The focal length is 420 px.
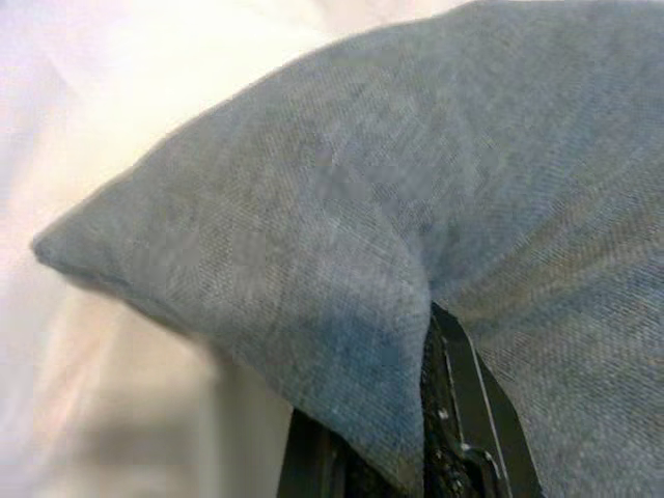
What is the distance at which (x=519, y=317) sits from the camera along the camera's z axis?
3.82 inches

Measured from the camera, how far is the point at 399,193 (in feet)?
0.301

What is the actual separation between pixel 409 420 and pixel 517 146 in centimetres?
7.3

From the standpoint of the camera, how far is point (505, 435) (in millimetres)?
67

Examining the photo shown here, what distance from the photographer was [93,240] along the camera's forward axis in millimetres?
109

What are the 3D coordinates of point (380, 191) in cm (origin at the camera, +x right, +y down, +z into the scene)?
(1.0, -1.3, 8.9)

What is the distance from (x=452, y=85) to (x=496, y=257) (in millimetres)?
44

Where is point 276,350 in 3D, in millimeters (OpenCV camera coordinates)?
(-9, 16, 67)

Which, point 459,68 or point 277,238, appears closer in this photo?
point 277,238

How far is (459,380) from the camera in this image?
0.072 metres

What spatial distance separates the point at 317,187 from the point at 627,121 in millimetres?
87

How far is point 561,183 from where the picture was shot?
0.344 ft

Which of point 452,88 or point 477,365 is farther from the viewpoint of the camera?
point 452,88

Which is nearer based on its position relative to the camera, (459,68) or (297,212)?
(297,212)

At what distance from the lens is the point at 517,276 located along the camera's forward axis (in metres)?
0.102

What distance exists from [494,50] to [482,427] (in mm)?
96

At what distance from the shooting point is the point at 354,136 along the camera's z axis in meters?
0.090

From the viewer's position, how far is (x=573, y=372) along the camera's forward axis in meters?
0.086

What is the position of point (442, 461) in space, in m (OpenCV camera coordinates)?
(0.017, 0.032, 0.064)

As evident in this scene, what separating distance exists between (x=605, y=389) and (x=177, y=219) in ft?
0.299
